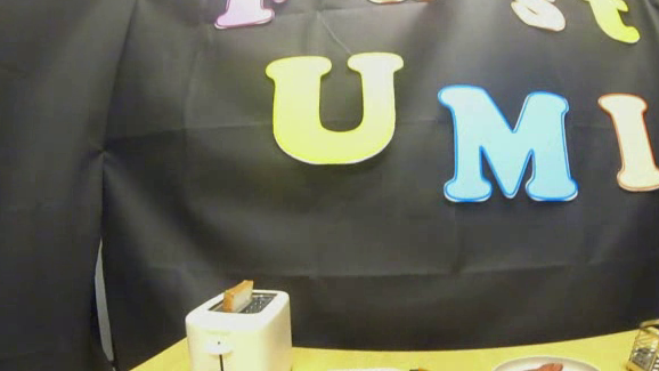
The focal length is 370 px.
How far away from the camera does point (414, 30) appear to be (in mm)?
856

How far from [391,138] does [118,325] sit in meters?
0.866

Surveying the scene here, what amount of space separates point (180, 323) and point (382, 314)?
1.559 ft

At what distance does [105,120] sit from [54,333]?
0.638 meters

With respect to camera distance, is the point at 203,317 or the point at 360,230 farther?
the point at 360,230

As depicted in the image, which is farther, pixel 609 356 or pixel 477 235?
pixel 477 235

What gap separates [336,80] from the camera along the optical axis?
847 mm

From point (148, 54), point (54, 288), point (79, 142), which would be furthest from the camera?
point (148, 54)

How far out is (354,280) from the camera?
758mm

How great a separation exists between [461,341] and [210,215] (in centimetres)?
64.8

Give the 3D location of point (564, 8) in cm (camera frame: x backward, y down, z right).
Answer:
(-83.4, -63.9, 69.8)

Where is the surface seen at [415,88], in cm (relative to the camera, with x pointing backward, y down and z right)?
(-82.5, -26.1, 19.7)

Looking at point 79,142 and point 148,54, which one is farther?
point 148,54

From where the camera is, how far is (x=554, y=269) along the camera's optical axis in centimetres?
71.8

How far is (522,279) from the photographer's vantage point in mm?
723

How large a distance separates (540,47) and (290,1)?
2.224 ft

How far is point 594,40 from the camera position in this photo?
0.805 m

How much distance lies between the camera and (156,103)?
0.878 meters

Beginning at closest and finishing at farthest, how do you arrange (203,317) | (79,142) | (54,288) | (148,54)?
(203,317) < (54,288) < (79,142) < (148,54)

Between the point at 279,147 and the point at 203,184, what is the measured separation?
0.200 m

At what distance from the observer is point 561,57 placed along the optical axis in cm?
80.6

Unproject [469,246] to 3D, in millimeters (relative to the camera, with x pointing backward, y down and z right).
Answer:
(-749, 141, 299)

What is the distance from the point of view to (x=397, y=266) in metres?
0.755
